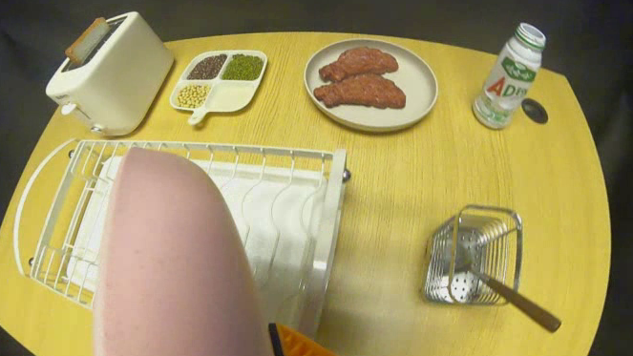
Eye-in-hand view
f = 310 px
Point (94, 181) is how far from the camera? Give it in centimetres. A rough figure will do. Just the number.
40
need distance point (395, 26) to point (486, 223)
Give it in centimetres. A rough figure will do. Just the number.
44
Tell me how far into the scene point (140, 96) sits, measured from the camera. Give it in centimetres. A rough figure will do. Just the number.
46
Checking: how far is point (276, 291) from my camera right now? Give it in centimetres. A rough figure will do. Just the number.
32
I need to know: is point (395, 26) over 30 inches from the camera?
No.
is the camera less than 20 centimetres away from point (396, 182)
No.
